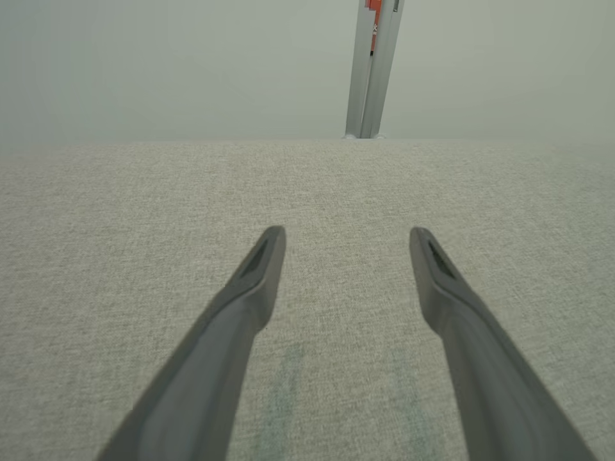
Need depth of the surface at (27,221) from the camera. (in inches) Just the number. 8
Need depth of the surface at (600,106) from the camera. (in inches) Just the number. 26
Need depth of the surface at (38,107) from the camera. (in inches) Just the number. 22
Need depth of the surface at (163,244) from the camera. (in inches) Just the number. 8
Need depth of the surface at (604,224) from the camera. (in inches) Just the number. 9
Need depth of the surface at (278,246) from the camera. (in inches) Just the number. 4
